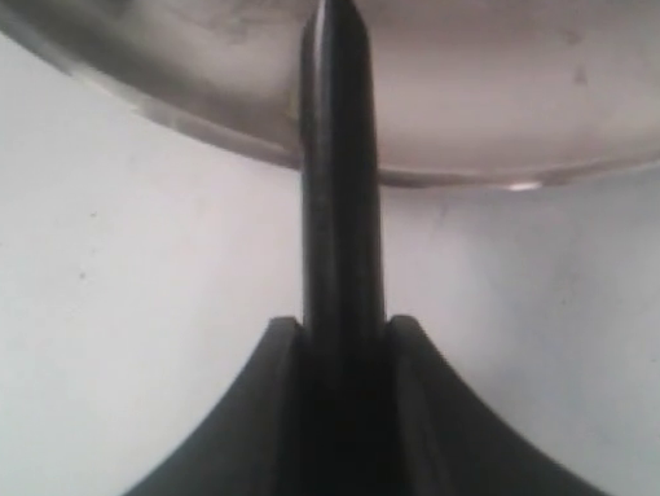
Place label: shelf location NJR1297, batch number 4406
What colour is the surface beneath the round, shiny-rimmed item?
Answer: The surface is white.
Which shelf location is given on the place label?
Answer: NJR1297
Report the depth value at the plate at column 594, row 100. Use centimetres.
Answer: 14 cm
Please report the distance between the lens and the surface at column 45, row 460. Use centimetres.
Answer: 15 cm
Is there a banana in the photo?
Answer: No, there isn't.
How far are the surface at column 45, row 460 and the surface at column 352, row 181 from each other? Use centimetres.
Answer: 10 cm
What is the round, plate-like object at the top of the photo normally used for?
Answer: Holding or serving food
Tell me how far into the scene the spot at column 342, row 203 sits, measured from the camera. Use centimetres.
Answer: 11 cm
